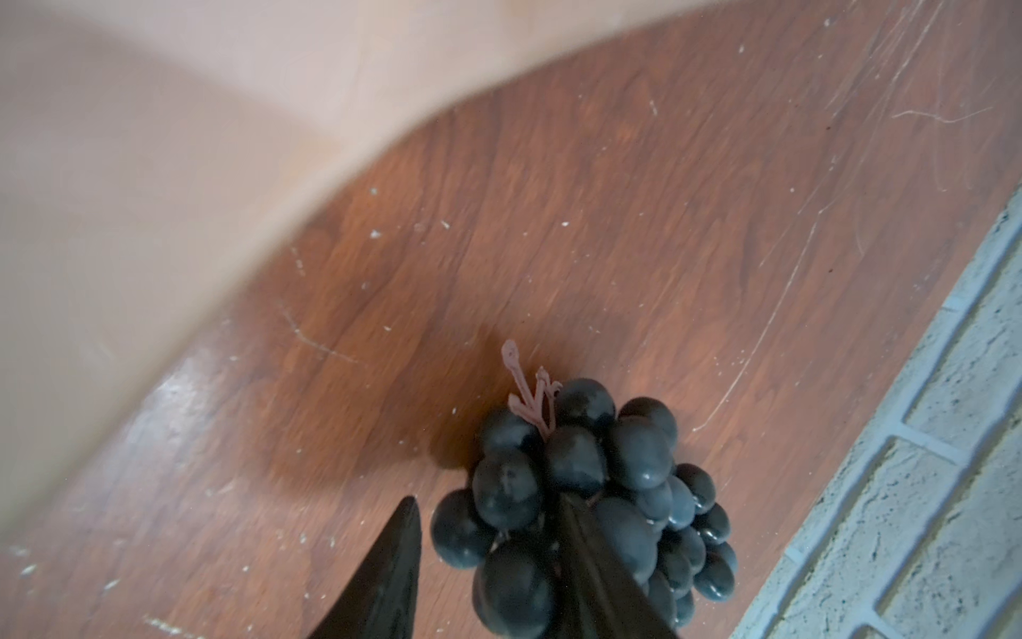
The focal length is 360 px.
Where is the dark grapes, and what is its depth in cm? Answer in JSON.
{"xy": [575, 459], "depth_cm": 9.2}
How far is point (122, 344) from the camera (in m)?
0.071
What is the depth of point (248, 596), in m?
0.101
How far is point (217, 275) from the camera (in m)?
0.074
